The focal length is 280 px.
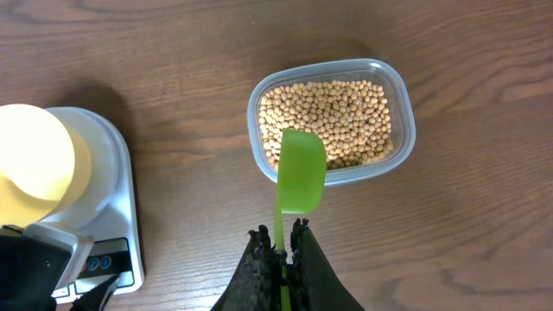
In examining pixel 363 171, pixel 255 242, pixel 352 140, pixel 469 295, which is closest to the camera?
pixel 255 242

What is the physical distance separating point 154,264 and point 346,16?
39.5cm

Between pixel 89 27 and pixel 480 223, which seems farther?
pixel 89 27

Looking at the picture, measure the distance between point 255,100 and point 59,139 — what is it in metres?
0.201

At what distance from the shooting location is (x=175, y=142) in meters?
0.348

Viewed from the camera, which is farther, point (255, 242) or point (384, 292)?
point (384, 292)

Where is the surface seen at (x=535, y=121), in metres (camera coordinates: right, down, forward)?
(0.328, -0.041, 0.349)

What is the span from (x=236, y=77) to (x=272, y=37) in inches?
2.82

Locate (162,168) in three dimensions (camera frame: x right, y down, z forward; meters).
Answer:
(-0.136, 0.017, 0.344)

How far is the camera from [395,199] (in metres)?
0.337

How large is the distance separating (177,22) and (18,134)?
22.2 centimetres

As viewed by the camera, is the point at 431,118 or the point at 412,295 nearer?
the point at 412,295

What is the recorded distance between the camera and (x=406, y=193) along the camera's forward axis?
0.338 metres

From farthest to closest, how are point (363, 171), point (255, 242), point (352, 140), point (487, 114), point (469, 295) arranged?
point (487, 114) > point (469, 295) > point (352, 140) > point (363, 171) > point (255, 242)

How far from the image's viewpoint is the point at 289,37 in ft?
1.200

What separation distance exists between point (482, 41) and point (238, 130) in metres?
0.339

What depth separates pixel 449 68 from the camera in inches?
14.14

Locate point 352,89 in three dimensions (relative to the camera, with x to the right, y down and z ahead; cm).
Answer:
(8.7, -7.1, 30.7)

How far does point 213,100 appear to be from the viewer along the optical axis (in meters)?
0.355

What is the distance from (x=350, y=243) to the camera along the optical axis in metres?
0.331

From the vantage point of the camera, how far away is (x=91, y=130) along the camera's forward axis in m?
0.311

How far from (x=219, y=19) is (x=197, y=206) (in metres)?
0.244

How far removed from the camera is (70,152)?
0.261 m
